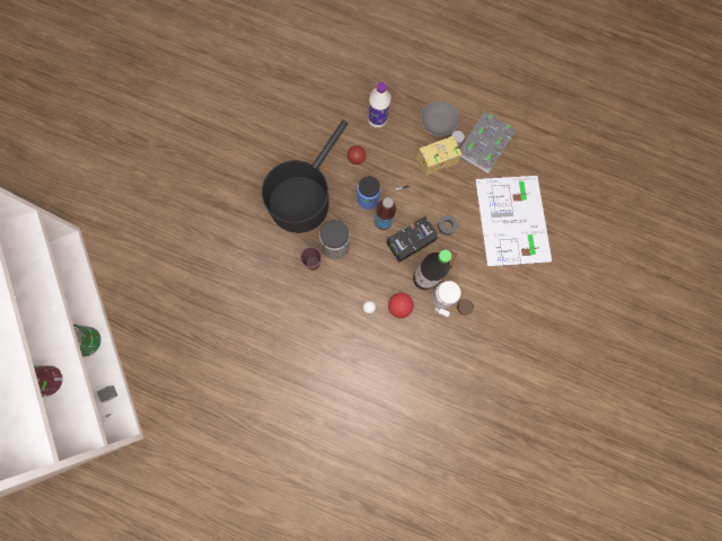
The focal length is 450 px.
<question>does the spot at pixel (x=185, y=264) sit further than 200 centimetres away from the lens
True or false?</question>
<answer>false</answer>
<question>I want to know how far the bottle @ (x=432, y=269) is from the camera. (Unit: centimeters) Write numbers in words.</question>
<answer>one hundred twenty centimetres</answer>
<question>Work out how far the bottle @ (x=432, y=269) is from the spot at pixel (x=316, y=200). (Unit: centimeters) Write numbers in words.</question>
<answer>forty-eight centimetres</answer>
